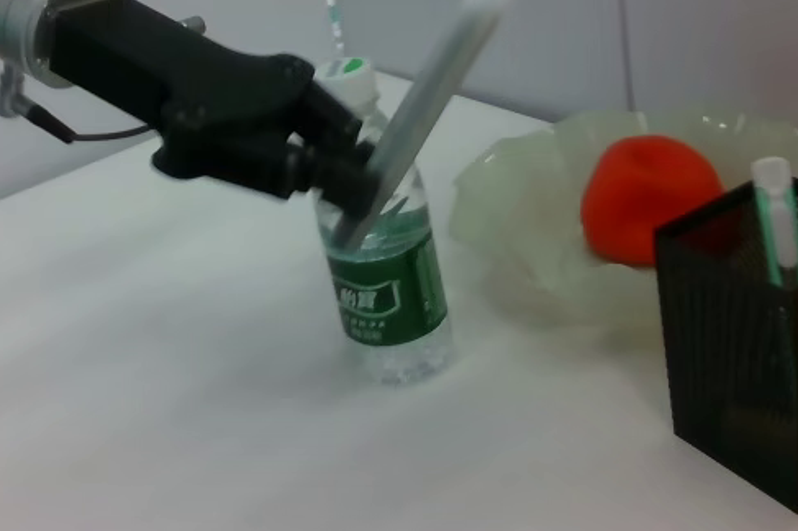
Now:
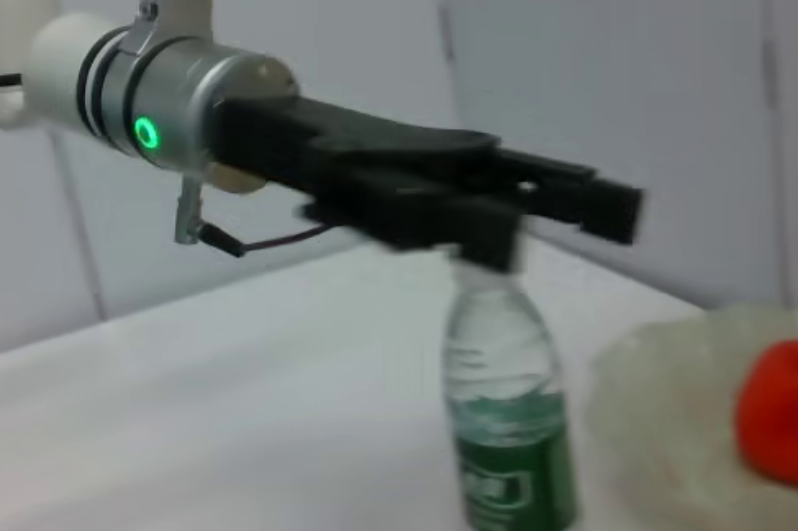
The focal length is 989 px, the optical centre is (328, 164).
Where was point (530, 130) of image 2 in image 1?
out of view
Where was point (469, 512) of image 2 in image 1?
[347, 325]
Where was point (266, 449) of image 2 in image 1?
[156, 301]
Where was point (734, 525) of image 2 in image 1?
[585, 305]
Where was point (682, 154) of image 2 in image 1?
out of view
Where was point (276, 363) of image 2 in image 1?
[158, 222]
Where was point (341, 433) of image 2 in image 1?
[227, 277]
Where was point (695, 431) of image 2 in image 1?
[549, 230]
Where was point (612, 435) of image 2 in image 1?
[473, 241]
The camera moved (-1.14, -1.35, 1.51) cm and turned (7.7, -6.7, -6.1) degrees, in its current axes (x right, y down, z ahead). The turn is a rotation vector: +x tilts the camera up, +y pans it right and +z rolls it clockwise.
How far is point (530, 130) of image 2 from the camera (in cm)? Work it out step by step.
Match in image 1: out of view, so can't triangulate
Depth by eye ≈ 94.0 cm
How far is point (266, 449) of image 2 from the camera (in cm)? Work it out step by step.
Match in image 1: (156, 301)
Lens distortion: small
Corrected for the turn = (156, 301) rotated by (-7.7, 6.7, 6.1) degrees = (249, 423)
Disparity in y = 423 − 449 = -26 px
Pixels from centre = 423 − 164 = 259 px
Depth = (focal length × move down − pixels from centre × move ahead) ÷ disparity = (989 × (-1.35) − 259 × 1.51) ÷ (-26) = (-1335.15 − 391.09) ÷ (-26) = -1726.24 ÷ (-26) = 66.4 cm
